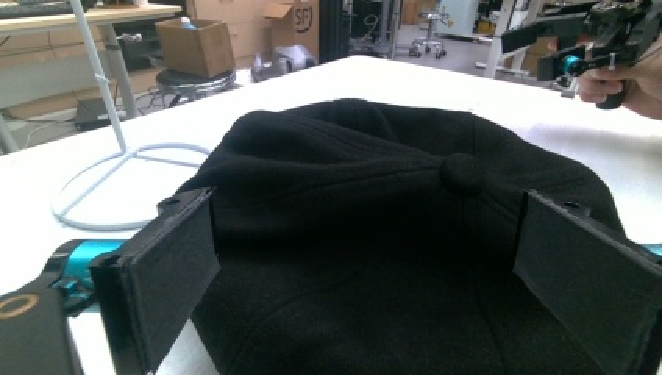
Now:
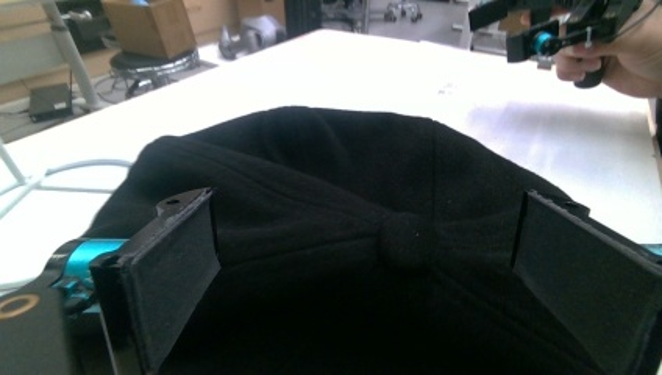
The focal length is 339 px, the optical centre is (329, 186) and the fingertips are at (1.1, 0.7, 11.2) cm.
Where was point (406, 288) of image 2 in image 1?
[461, 208]
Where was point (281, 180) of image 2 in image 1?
[356, 141]
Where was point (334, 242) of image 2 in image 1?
[407, 172]
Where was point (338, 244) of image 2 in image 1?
[410, 173]
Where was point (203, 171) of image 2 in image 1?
[296, 131]
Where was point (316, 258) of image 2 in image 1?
[394, 181]
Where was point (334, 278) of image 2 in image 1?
[406, 199]
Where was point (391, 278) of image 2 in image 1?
[449, 200]
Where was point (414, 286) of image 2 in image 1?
[467, 208]
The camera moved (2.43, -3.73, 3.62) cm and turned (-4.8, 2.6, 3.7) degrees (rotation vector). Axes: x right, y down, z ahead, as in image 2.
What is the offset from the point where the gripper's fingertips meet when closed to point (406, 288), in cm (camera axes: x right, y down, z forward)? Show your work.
Same point in image 1: (461, 208)
Lens distortion: small
Corrected for the turn = (461, 208) rotated by (4.8, -2.6, -3.7) degrees = (444, 172)
Shift in y = 172 − 288 = -116 px
Pixels from centre = 172 − 186 = -14 px
Depth = (focal length × move down − pixels from centre × move ahead) / shift = (339 × (-3.73) − (-14) × 3.62) / (-116) = (-1264.47 − (-50.68)) / (-116) = -1213.79 / (-116) = 10.5 cm
Right of the camera = (x − centre x) × depth / focal length = (406 − 329) × 10.5 / 339 = 2.4 cm
Down from the camera = (y − centre y) × depth / focal length = (288 − 186) × 10.5 / 339 = 3.2 cm
Offset = (right, down, depth) − fingertips = (2.4, 3.2, 10.5) − (1.1, 0.7, 11.2) = (1.3, 2.5, -0.7) cm
Would the fingertips close on that exact spot? no
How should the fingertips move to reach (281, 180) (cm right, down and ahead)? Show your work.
Same point in image 1: (356, 141)
Lens distortion: small
Corrected for the turn = (356, 141) rotated by (4.8, -2.6, -3.7) degrees = (337, 111)
Shift in y = 111 − 180 = -69 px
Pixels from centre = 111 − 186 = -75 px
Depth = (focal length × move down − pixels from centre × move ahead) / shift = (339 × (-3.73) − (-75) × 3.62) / (-69) = (-1264.47 − (-271.5)) / (-69) = -992.97 / (-69) = 14.4 cm
Right of the camera = (x − centre x) × depth / focal length = (281 − 329) × 14.4 / 339 = -2.0 cm
Down from the camera = (y − centre y) × depth / focal length = (180 − 186) × 14.4 / 339 = -0.3 cm
Offset = (right, down, depth) − fingertips = (-2.0, -0.3, 14.4) − (1.1, 0.7, 11.2) = (-3.1, -1.0, 3.2) cm
Would the fingertips close on that exact spot? no
